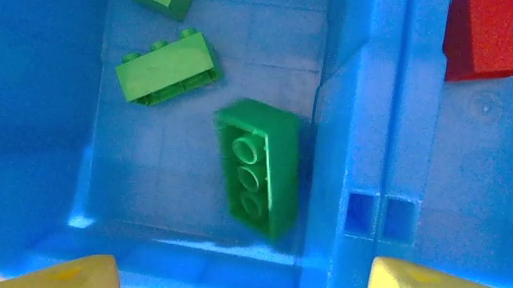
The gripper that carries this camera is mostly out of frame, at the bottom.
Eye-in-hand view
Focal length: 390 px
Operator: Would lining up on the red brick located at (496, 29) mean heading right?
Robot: yes
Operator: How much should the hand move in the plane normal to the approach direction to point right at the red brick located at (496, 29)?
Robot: 0.116 m to the right, then 0.037 m up
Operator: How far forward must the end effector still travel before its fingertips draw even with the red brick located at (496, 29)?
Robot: about 0.112 m
